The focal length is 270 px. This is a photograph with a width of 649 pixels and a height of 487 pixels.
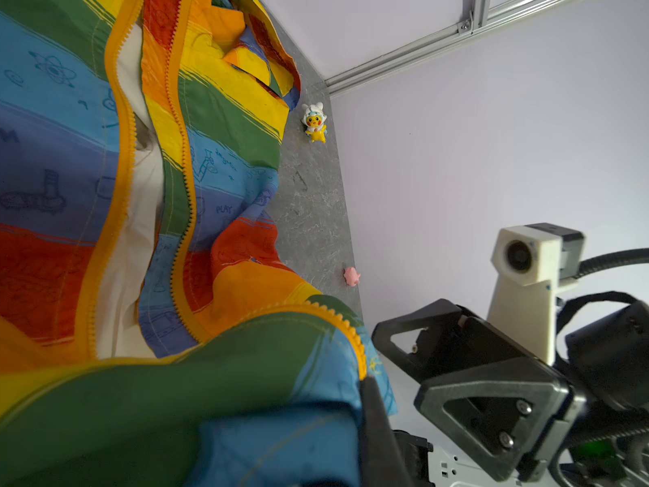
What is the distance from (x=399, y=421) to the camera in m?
0.727

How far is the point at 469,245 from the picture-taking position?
0.642 meters

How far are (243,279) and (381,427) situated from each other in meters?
0.186

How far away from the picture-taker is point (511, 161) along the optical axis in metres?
0.602

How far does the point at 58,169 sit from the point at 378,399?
182mm

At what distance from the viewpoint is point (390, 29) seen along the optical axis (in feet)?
2.038

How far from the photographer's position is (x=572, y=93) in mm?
550

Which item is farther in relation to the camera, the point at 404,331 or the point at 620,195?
the point at 620,195

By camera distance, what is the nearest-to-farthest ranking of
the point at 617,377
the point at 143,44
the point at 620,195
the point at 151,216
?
1. the point at 617,377
2. the point at 151,216
3. the point at 143,44
4. the point at 620,195

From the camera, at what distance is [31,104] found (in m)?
0.144

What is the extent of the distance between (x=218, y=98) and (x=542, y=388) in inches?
13.90

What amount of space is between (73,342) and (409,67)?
80.4 centimetres

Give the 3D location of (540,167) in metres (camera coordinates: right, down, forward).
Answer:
(0.492, -0.163, 0.578)

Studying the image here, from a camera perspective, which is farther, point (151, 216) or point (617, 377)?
point (151, 216)

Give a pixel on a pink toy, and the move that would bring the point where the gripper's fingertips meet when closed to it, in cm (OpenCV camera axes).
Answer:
(351, 276), offset (5.6, 2.0, 52.4)

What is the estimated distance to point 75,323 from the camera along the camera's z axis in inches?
6.58

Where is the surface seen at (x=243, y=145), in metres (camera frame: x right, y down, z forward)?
(-0.095, -0.110, 0.337)

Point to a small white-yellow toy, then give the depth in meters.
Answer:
(314,122), 0.530 meters

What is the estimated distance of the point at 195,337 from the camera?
0.218 m
